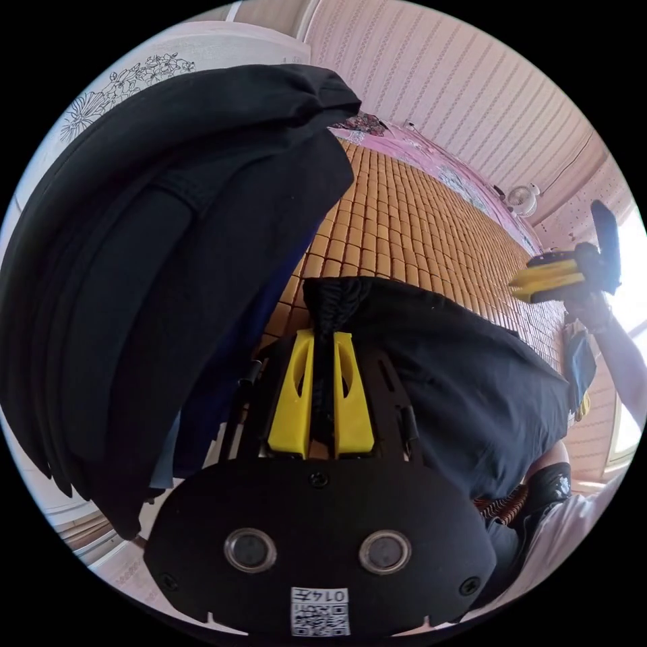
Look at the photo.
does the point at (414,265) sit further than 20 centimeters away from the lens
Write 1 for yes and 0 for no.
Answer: 1
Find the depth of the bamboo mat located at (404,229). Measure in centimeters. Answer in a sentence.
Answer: The estimated depth of the bamboo mat located at (404,229) from the camera is 31.3 centimeters.
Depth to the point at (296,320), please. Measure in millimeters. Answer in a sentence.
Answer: From the lens, the point at (296,320) is about 215 millimeters away.
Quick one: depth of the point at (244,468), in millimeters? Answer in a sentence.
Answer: The point at (244,468) appears at a camera distance of 46 millimeters.
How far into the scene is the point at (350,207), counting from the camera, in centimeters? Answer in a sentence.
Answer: The point at (350,207) appears at a camera distance of 30.3 centimeters.
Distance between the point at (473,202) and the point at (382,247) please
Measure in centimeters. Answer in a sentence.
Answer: The Euclidean distance from the point at (473,202) to the point at (382,247) measures 73.4 centimeters.
